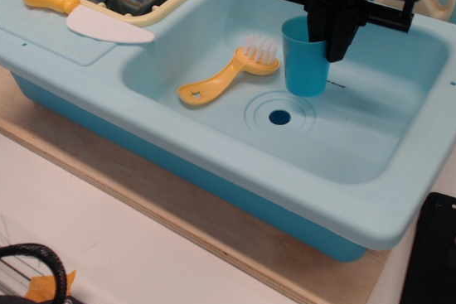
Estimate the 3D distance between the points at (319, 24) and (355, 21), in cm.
2.7
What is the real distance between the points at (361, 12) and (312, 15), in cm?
3.5
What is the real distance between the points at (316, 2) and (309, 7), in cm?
0.7
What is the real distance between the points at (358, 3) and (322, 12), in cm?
2.5
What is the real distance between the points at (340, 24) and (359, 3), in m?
0.019
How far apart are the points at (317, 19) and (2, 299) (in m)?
0.260
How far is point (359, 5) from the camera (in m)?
0.342
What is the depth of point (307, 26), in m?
0.366
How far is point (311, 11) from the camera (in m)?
0.354
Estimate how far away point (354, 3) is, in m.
0.343
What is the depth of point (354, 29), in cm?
34.9
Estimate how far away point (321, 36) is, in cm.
36.8
